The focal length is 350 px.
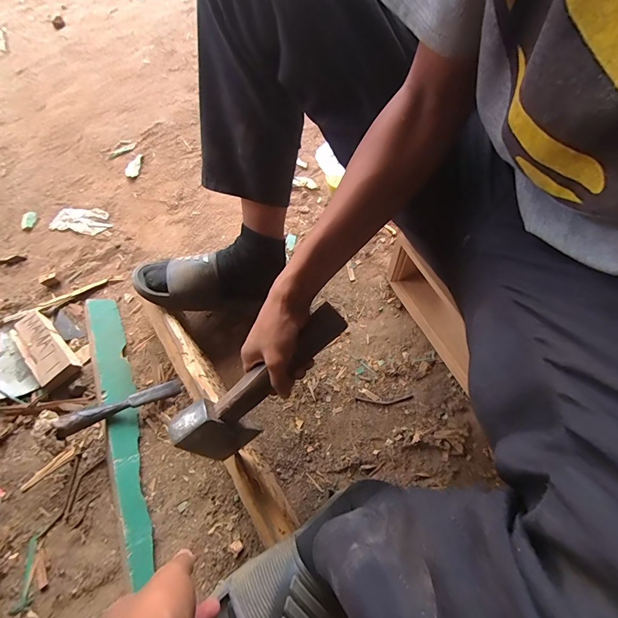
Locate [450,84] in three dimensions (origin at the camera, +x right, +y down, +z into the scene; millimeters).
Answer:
(120, -190, 294)

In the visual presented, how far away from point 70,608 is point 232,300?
490 millimetres

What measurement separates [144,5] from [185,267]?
100.6 cm

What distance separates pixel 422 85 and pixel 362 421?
462 mm

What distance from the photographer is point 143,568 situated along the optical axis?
47.2 cm

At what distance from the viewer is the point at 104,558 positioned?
19.74 inches

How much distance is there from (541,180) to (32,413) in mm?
766

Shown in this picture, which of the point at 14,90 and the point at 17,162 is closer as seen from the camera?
the point at 17,162

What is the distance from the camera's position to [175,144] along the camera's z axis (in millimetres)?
821

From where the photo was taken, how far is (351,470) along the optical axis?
535 millimetres

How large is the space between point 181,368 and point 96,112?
2.479 feet

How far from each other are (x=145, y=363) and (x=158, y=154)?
50.2cm

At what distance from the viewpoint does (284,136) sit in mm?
465

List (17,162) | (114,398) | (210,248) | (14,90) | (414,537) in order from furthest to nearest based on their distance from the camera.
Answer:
(14,90) → (17,162) → (210,248) → (114,398) → (414,537)

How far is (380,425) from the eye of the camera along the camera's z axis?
1.850 ft

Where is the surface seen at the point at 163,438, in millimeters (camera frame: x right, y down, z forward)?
(-237, 211, 565)

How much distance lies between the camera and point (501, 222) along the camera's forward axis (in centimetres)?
32.2

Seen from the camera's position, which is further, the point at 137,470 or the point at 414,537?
the point at 137,470

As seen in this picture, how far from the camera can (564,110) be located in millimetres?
201

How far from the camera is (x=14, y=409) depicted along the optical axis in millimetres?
583

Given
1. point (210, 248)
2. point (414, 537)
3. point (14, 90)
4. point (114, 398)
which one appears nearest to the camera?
point (414, 537)

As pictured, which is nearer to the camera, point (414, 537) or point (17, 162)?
point (414, 537)

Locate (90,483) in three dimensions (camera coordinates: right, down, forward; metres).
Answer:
(-0.342, 0.273, 0.543)
